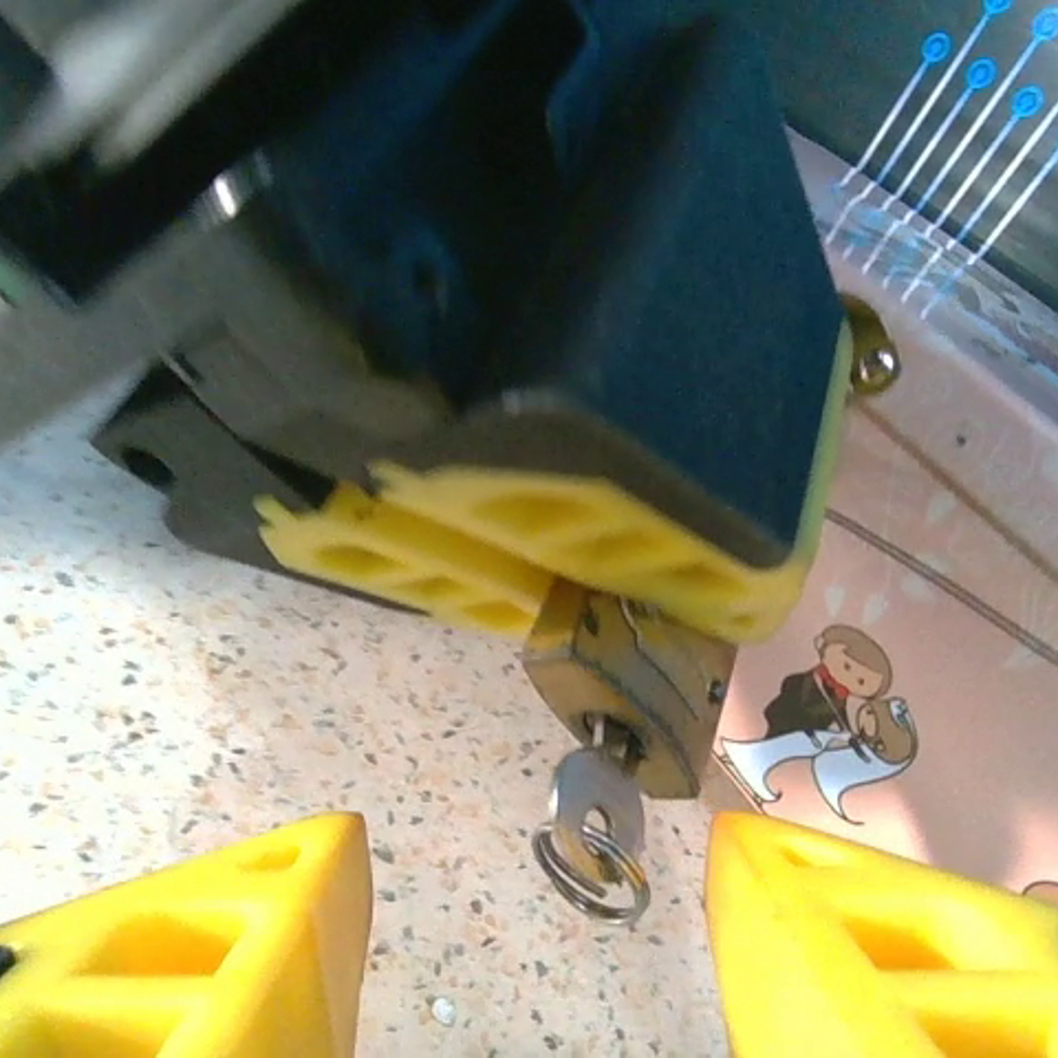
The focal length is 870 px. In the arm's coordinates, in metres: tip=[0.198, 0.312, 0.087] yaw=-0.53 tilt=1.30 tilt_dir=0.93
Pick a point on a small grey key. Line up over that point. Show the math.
Small grey key: at (594, 801)
Spot straight below the gripper: (538, 858)
Offset right in the image ≈ 0.005 m
Offset up in the image ≈ 0.005 m
Image right, in the arm's axes = (cos(yaw), sin(yaw)) = (cos(-0.53), sin(-0.53)) = (0.863, -0.506)
Image up, in the arm's axes = (-sin(yaw), cos(yaw)) = (0.506, 0.863)
Move = offset right * image right + offset up * image up = 0.005 * (0.863, -0.506) + 0.005 * (0.506, 0.863) = (0.007, 0.002) m
New position = tip + move = (0.198, 0.312) + (0.007, 0.002) = (0.205, 0.314) m
Distance to move = sqrt(0.007^2 + 0.002^2) = 0.007 m
Lined up to begin with (within 0.02 m)? 0.007 < 0.02, so yes
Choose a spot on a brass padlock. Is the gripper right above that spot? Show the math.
Brass padlock: at (644, 686)
Spot straight below the gripper: (538, 858)
Offset right in the image ≈ 0.008 m
Offset up in the image ≈ 0.015 m
Image right, in the arm's axes = (cos(yaw), sin(yaw)) = (cos(-0.53), sin(-0.53)) = (0.863, -0.506)
Image up, in the arm's axes = (-sin(yaw), cos(yaw)) = (0.506, 0.863)
Move = offset right * image right + offset up * image up = 0.008 * (0.863, -0.506) + 0.015 * (0.506, 0.863) = (0.014, 0.009) m
New position = tip + move = (0.198, 0.312) + (0.014, 0.009) = (0.212, 0.321) m
Distance to move = sqrt(0.014^2 + 0.009^2) = 0.017 m
Lined up (within 0.02 m)? 0.017 < 0.02, so yes
